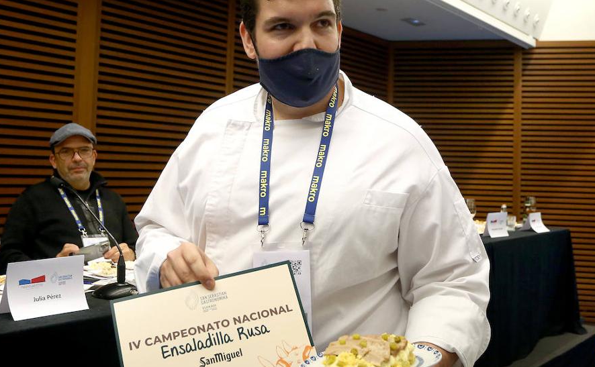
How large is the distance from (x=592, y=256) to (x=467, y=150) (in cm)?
189

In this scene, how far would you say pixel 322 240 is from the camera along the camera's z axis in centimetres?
117

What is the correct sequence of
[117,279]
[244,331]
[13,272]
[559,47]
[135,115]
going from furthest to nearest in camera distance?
[559,47], [135,115], [117,279], [13,272], [244,331]

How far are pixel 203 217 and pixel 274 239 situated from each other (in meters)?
0.17

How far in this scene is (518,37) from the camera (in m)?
6.37

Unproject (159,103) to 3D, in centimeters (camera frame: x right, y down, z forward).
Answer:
(-116, -67, 516)

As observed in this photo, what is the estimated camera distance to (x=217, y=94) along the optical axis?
5.57 metres

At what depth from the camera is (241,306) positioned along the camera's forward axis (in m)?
1.11

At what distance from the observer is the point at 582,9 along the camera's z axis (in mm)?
6678

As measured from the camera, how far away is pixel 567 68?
22.1 ft

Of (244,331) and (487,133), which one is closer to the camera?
(244,331)

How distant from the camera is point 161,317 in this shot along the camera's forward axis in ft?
3.57

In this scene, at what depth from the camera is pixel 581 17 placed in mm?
6696

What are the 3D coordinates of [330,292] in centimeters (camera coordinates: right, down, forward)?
(7, 22, 117)

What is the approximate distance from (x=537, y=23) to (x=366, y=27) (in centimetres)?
195

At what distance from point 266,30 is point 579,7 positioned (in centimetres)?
659

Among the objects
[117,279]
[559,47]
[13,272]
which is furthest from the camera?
[559,47]

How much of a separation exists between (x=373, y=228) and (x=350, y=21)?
5.62m

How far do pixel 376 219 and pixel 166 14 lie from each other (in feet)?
14.6

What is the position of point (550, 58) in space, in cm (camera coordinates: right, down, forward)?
(297, -147, 682)

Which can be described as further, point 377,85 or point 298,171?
point 377,85

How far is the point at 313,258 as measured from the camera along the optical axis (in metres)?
1.17

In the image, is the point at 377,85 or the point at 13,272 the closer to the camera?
the point at 13,272
